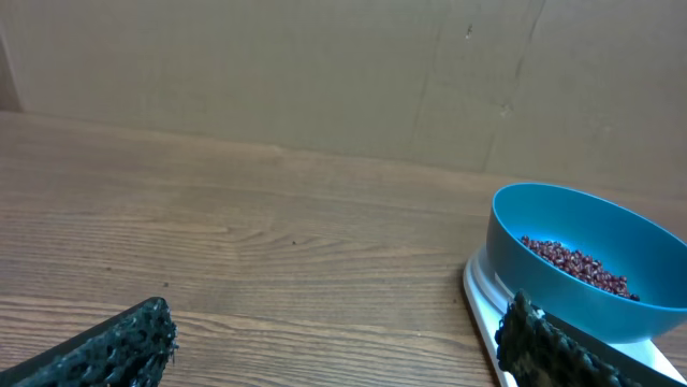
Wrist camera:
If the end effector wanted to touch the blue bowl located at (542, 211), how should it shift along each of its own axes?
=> Right by 21.0 cm, down by 10.5 cm and forward by 25.2 cm
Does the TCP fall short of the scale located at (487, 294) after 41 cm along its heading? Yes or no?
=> No
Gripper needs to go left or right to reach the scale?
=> Right
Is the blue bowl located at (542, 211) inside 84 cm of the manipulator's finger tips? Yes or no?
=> Yes
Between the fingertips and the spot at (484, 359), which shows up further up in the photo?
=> The fingertips
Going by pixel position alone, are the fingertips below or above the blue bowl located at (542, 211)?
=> Below
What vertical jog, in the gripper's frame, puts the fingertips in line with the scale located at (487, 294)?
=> Down by 14.9 cm
